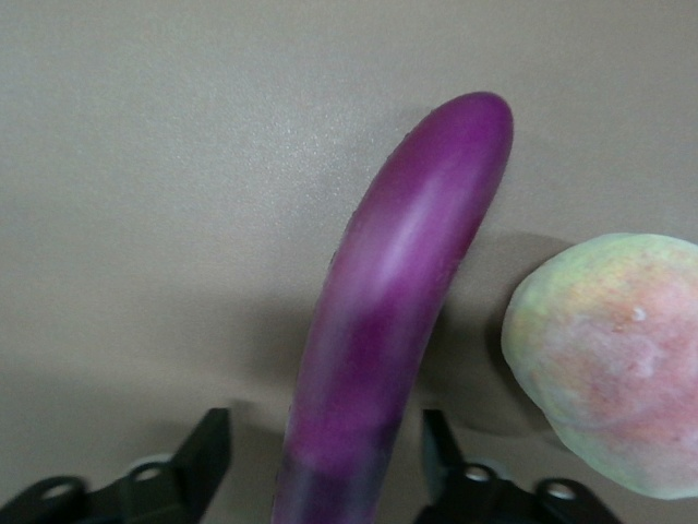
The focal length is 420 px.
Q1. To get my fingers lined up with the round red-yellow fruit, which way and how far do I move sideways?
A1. 7.7 centimetres right.

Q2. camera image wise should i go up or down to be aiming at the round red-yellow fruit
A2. Up.

